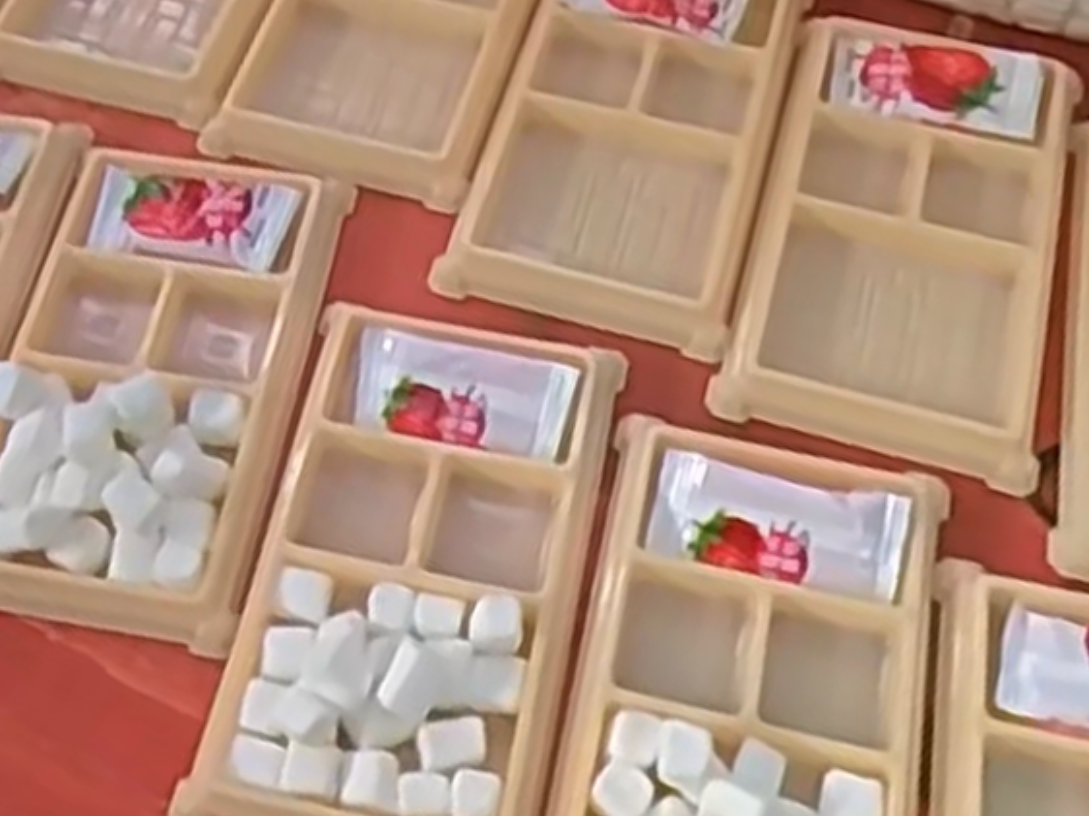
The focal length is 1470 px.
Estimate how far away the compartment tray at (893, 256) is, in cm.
39.9
